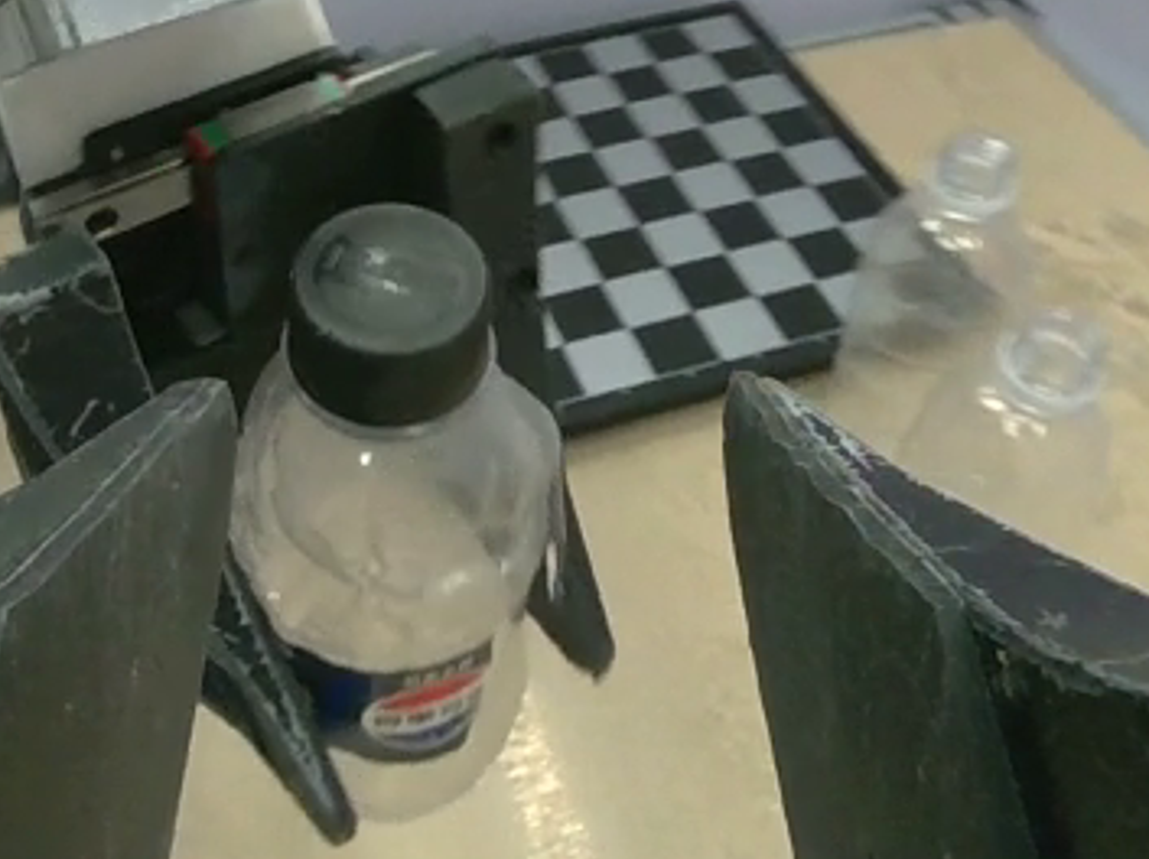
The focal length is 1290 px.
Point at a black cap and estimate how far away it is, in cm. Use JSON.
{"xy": [392, 281], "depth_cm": 19.1}
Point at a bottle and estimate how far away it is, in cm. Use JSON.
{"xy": [401, 466], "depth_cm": 20.0}
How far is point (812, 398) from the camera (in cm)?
64.3
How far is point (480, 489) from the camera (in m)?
0.209
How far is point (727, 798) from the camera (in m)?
0.501
